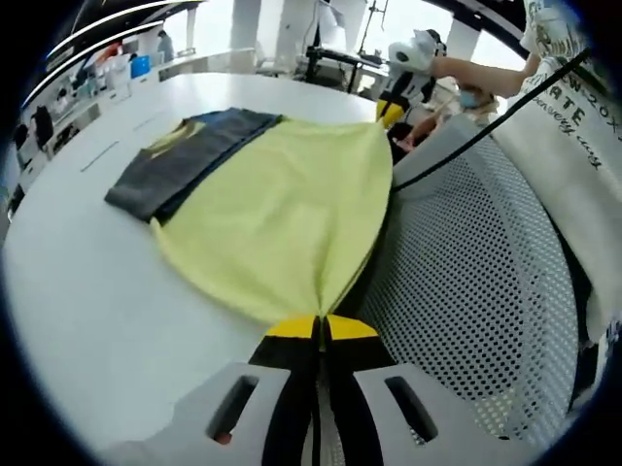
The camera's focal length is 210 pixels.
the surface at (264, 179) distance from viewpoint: 249 millimeters
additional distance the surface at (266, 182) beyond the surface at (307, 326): 149 millimeters
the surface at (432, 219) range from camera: 145 millimeters
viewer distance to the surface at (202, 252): 168 millimeters
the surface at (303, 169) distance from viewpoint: 259 millimeters
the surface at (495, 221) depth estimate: 96 millimeters
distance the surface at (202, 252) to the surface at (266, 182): 119 millimeters
